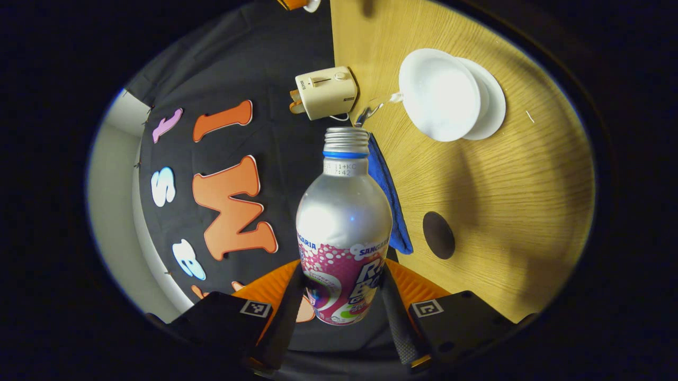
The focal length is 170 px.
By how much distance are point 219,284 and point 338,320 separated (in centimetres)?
72.1

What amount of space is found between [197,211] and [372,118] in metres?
0.724

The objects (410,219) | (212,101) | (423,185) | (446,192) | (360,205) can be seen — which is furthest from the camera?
(212,101)

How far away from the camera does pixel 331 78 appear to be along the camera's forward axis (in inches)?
13.89

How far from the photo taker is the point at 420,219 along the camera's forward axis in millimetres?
303

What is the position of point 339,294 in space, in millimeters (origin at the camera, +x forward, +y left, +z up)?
(98, 0, -80)

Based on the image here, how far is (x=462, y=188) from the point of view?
0.165m

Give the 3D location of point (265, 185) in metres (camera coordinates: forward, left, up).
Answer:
(0.528, 0.246, 0.029)

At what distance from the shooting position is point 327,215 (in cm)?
8.7

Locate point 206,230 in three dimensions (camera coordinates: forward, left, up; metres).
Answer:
(0.491, 0.511, -0.166)

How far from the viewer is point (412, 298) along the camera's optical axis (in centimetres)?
7.7

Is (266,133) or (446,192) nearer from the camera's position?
(446,192)

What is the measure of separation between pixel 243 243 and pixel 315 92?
0.581m

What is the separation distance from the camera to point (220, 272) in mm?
489

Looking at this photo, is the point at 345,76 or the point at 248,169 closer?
the point at 345,76

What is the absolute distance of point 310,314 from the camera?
0.476 meters

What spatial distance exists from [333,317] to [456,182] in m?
0.213

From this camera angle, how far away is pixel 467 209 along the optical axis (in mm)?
162

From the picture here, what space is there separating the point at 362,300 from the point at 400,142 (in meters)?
0.294

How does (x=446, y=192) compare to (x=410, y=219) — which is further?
(x=410, y=219)

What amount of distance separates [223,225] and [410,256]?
24.49 inches

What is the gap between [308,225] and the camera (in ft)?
0.302

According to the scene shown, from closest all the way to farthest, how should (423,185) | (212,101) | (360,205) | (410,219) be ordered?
(360,205)
(423,185)
(410,219)
(212,101)
